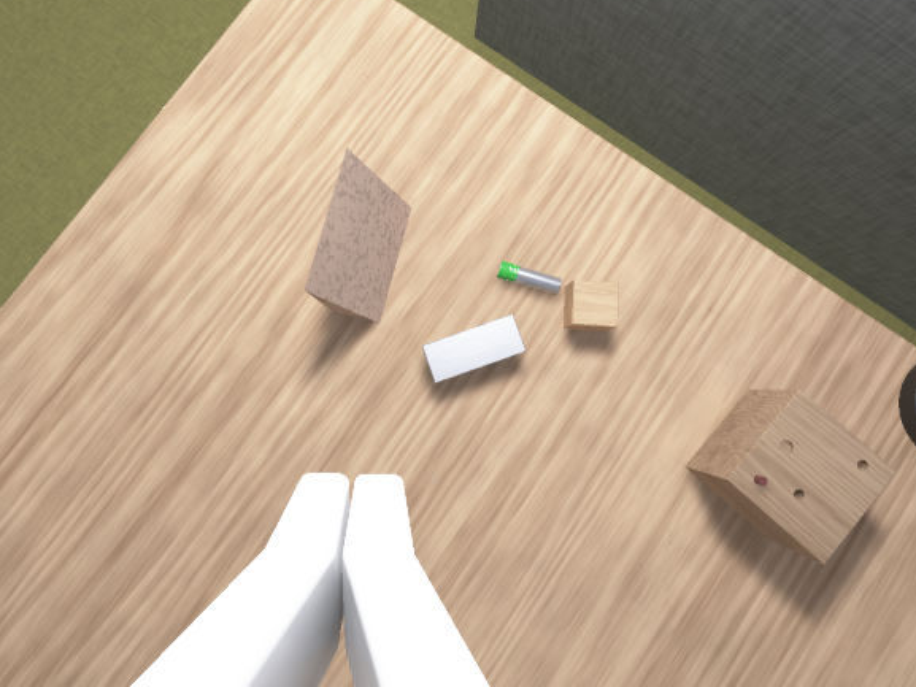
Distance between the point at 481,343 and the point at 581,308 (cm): 8.0 cm
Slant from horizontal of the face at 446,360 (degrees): 0 degrees
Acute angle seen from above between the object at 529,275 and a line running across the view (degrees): 17 degrees
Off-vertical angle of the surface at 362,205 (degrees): 21 degrees
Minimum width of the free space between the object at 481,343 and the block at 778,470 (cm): 15.5 cm
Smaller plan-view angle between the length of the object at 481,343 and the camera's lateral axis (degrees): 20 degrees
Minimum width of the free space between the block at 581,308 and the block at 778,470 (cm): 11.5 cm
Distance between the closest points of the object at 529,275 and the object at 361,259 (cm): 8.3 cm
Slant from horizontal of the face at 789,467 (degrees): 0 degrees
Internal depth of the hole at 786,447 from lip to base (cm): 0.4 cm
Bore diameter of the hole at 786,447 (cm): 1.0 cm
